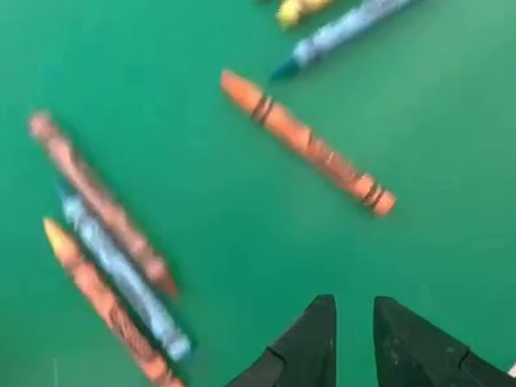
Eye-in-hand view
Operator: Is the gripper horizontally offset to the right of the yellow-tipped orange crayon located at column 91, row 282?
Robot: yes
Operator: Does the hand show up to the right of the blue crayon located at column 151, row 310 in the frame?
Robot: yes
